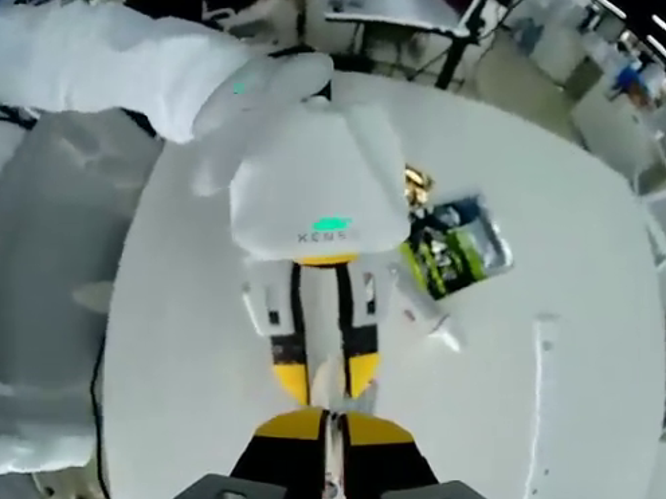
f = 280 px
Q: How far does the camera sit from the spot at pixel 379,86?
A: Its depth is about 18.3 in.
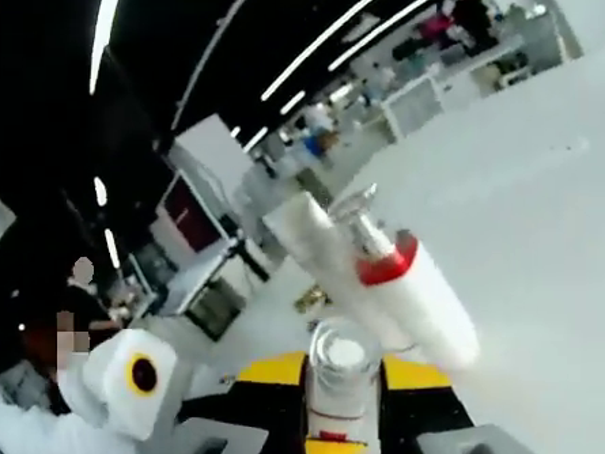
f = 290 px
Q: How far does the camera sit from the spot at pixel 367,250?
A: Its depth is about 6.9 in.
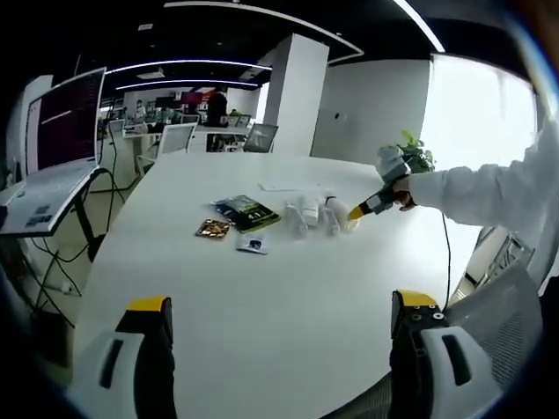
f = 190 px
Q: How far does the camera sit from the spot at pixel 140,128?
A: Its depth is about 74.9 in.
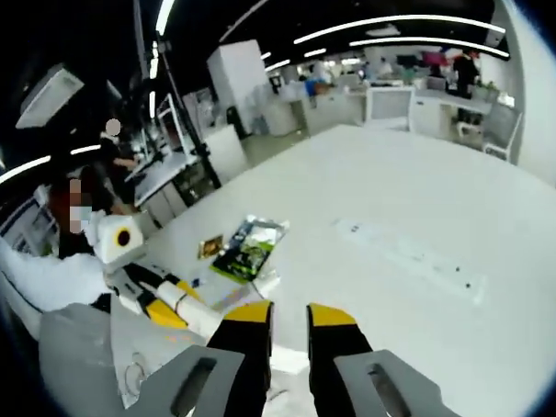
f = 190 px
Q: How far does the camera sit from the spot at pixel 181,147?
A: Its depth is about 23.7 in.
